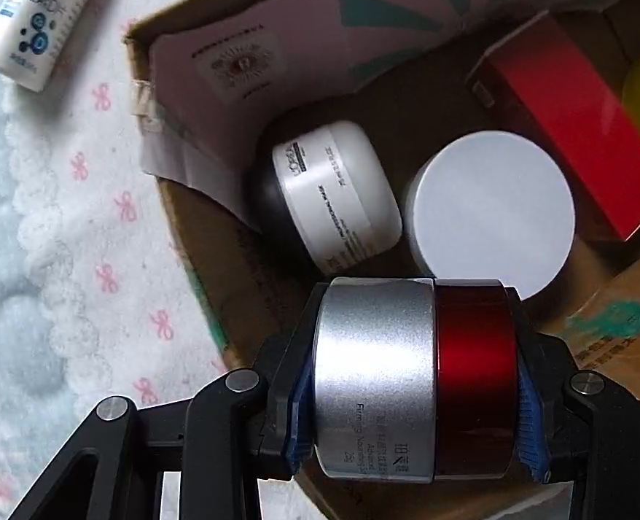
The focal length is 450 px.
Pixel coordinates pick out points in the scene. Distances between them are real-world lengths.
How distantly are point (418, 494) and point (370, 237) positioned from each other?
3.59 inches

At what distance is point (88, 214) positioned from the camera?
21.8 cm

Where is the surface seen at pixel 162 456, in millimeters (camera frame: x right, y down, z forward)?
(-32, 38, 77)

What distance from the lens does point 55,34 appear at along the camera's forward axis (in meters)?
0.194

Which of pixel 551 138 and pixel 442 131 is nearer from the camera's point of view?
pixel 551 138

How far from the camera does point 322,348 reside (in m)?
0.089

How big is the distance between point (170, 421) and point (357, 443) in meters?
0.037

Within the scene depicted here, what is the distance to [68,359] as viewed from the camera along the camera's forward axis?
0.224 m

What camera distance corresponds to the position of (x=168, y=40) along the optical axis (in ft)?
0.386

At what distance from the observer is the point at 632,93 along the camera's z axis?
0.576 feet

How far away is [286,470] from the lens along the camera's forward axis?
7.3 centimetres

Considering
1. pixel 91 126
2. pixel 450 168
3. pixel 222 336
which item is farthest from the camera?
pixel 91 126

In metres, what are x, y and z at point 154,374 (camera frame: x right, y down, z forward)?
(-0.088, 0.062, 0.221)

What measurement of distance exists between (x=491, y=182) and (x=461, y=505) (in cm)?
11.7

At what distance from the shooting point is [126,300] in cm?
22.0

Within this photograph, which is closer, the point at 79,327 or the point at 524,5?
the point at 524,5

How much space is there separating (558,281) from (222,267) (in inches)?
6.45

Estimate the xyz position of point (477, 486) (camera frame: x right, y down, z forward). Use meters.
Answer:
(0.043, 0.072, 0.120)

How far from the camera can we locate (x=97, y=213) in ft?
0.714

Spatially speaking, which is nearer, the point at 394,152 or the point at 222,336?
the point at 222,336

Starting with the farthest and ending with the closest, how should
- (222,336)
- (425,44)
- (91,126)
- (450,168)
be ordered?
1. (91,126)
2. (425,44)
3. (450,168)
4. (222,336)

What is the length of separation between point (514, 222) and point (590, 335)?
0.193 feet

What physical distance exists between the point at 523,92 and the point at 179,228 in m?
0.142
